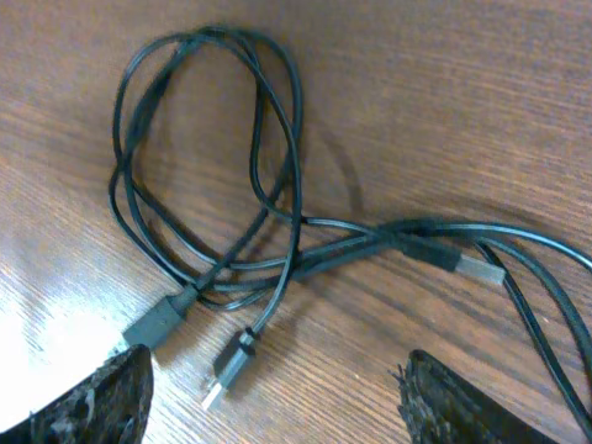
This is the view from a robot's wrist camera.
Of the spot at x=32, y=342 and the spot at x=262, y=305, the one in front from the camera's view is the spot at x=262, y=305.
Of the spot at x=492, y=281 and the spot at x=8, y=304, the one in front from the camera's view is the spot at x=492, y=281.
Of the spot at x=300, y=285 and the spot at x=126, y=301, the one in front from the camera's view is the spot at x=300, y=285.
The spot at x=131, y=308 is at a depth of 183 millimetres.
